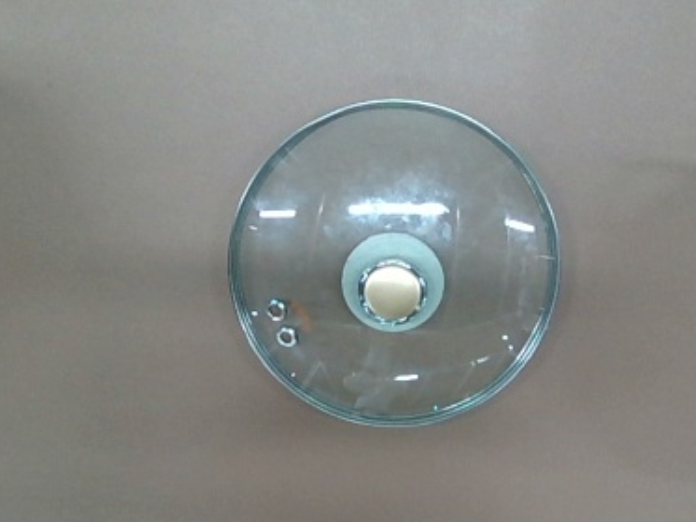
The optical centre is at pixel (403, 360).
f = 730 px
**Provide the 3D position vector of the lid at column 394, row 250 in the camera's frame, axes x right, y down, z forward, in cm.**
(-0.6, -7.4, 48.9)

